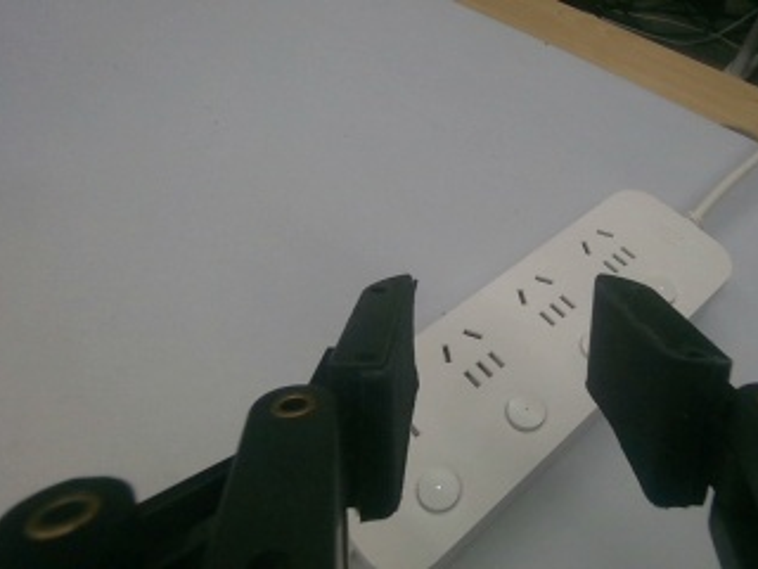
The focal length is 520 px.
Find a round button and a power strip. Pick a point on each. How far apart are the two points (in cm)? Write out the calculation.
Round button: at (439, 487), depth ≈ 17.2 cm
Power strip: at (505, 404), depth ≈ 19.1 cm
Offset in the image plane ≈ 3.4 cm
Depth offset = 19.1 - 17.2 = 1.9 cm
Distance = √(offset in the image plane² + depth offset²) = √(3.4² + 1.9²) = 3.9 cm
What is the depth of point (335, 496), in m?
0.054
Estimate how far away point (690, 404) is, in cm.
7.3
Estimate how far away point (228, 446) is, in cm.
20.7
